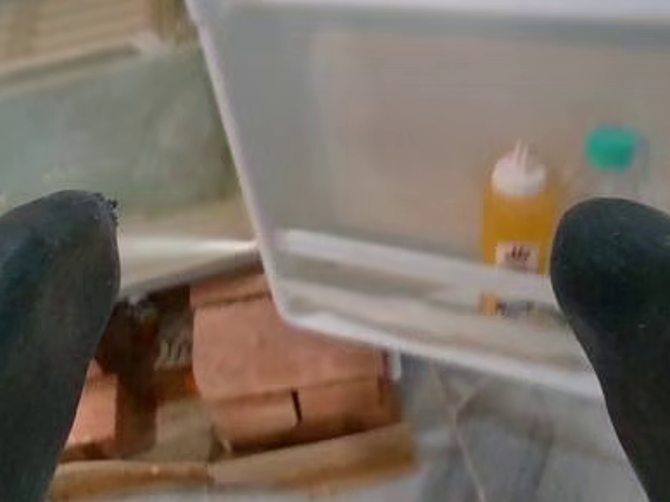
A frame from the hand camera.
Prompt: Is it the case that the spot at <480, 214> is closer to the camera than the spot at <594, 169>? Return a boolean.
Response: False

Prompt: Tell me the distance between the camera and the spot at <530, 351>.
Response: 0.62 m

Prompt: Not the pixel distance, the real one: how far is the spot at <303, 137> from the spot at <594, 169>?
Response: 0.22 m

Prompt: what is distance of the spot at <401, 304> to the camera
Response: 0.64 m

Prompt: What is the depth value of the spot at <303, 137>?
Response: 0.56 m

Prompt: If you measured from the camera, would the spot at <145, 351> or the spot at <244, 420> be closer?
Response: The spot at <244, 420>

